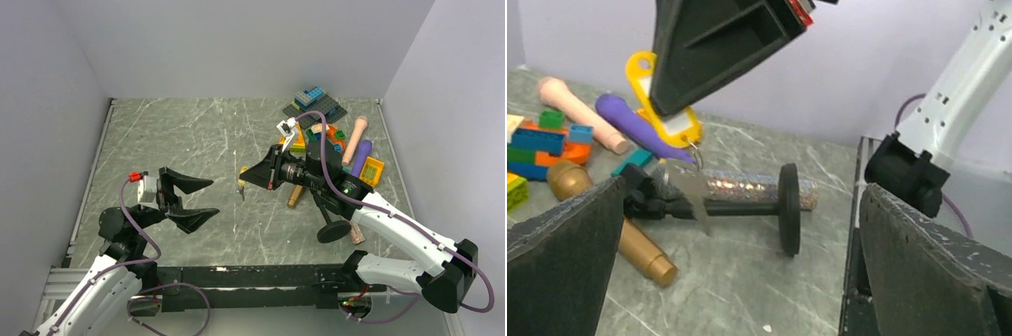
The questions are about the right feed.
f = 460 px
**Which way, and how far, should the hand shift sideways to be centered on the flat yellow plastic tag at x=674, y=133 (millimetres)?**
33 mm left

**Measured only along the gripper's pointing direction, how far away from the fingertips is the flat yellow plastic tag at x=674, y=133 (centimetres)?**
Approx. 5.5 cm

